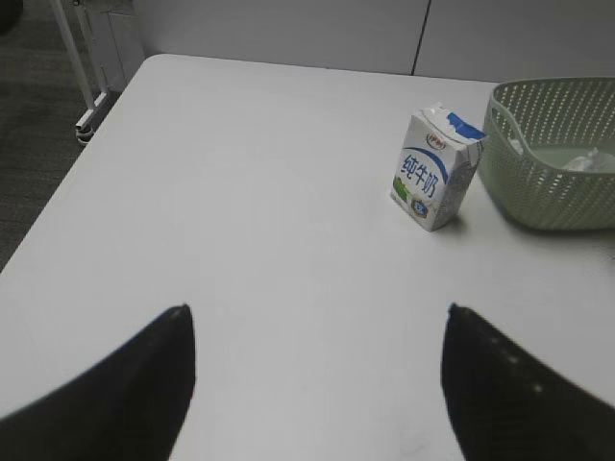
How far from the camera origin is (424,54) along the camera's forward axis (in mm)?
669

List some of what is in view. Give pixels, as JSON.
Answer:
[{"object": "basket", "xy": [553, 155]}]

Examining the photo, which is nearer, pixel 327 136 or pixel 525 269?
pixel 525 269

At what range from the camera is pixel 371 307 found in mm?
399

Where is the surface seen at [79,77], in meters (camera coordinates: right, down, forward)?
(-0.736, -0.444, 1.539)

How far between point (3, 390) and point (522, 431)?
384 mm

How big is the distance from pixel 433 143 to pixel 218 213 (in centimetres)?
21.6

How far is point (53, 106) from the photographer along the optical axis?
180.5cm

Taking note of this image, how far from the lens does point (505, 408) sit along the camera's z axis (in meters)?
0.087

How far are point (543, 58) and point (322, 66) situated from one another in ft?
1.008

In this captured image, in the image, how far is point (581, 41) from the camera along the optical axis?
2.084 feet

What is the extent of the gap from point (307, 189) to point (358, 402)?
228 mm

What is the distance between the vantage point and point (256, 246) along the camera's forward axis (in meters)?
0.442

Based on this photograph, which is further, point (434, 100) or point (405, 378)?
point (434, 100)

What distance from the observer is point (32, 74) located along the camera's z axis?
1955 mm

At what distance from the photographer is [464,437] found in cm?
10.6

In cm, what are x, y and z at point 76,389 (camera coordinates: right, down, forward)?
(-3.9, 2.9, 8.0)

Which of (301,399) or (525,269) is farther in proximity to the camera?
(525,269)
